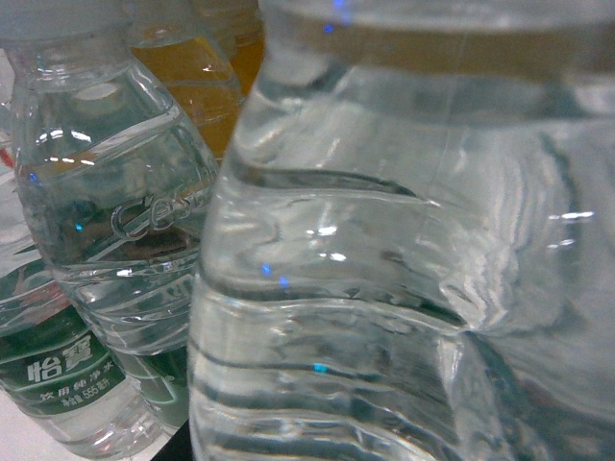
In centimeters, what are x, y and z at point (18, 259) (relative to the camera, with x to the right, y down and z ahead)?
(-10.3, 0.7, 13.3)

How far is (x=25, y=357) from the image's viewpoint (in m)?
0.149

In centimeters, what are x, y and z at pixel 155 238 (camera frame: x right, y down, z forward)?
(-5.0, 0.0, 11.9)

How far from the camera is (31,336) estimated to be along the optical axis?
0.481 ft

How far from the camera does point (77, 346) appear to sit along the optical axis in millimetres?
159

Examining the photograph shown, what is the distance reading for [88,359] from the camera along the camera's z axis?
165mm

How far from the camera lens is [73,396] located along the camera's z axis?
169 mm

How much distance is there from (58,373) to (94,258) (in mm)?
76

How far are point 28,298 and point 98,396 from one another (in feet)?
0.206

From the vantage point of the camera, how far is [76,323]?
0.507ft

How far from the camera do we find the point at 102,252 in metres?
0.117

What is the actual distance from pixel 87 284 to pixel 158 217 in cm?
3.4

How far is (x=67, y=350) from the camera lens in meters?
0.157

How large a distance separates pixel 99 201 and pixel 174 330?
0.050 m

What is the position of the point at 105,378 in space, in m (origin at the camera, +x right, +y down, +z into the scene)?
(-0.097, 0.064, 0.175)

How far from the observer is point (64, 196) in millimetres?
111
